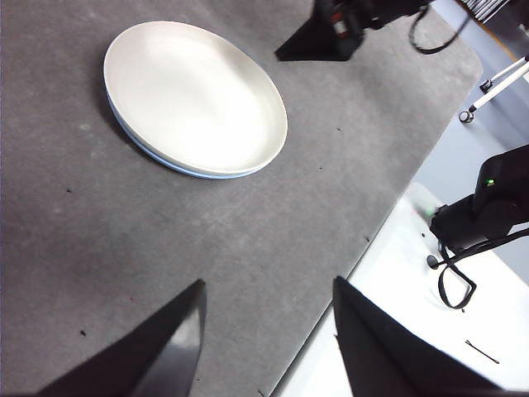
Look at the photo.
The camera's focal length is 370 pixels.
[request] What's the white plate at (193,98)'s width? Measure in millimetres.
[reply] 204 mm
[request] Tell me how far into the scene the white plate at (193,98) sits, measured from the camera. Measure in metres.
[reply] 0.430 m
